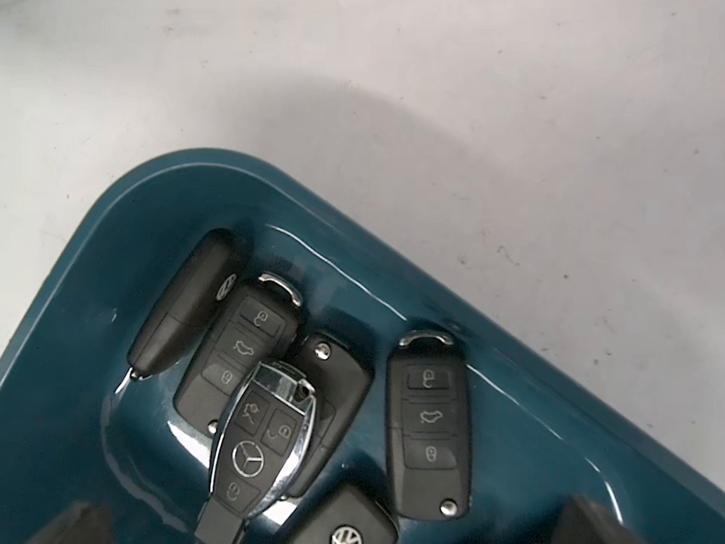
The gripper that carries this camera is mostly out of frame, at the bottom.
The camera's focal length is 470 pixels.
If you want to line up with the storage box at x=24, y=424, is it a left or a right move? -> left
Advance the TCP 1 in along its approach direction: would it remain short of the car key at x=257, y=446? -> yep
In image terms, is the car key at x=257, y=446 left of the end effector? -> yep
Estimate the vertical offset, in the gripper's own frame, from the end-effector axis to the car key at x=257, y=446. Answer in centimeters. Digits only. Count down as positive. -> 5.0
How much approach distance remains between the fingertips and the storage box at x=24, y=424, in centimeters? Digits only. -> 6.3
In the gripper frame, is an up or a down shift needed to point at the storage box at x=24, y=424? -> down
